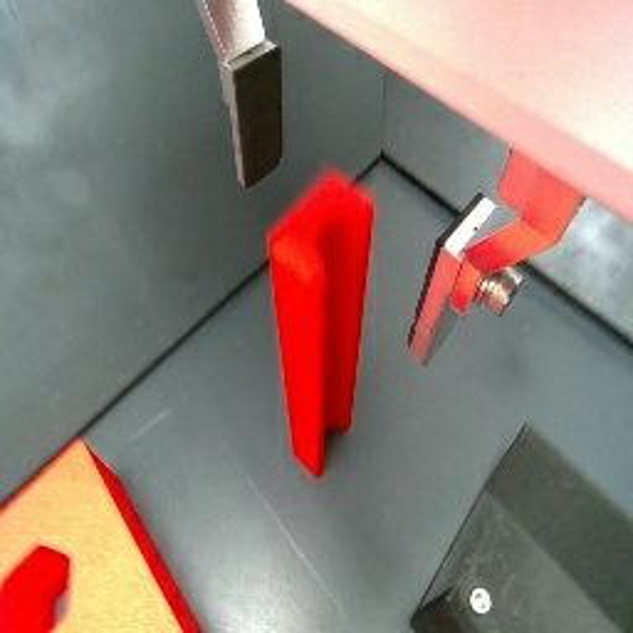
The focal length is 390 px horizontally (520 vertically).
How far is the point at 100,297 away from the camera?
0.264 metres

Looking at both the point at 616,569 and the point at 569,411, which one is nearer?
the point at 616,569

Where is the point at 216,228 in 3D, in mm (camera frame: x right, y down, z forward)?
(-72, -53, 302)

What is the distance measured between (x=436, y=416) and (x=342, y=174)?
7.32 inches

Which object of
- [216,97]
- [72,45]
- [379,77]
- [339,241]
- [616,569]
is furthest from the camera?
[379,77]

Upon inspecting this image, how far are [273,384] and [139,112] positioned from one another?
0.566 feet

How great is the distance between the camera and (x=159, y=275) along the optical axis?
0.282 meters

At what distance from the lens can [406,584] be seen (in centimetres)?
22.4

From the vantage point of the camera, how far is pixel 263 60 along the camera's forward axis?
127 millimetres

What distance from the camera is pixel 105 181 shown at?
26.1 centimetres

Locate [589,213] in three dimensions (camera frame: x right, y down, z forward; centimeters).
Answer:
(21.6, -6.1, 29.5)

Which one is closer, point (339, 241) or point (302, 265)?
point (302, 265)

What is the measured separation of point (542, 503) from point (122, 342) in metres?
0.280

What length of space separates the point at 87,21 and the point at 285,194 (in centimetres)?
16.3

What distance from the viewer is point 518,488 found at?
0.230m

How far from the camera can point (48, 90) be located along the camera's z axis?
0.243m

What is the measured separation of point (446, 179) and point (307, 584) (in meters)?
0.278

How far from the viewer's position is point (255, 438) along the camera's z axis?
0.265 metres

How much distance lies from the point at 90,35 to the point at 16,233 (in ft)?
0.355

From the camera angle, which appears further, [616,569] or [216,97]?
[216,97]

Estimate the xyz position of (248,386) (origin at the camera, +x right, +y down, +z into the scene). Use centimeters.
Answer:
(-4.4, 3.7, 28.3)

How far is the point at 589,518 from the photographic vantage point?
211 mm

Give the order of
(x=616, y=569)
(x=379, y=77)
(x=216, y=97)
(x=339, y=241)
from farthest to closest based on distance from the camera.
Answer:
1. (x=379, y=77)
2. (x=216, y=97)
3. (x=616, y=569)
4. (x=339, y=241)
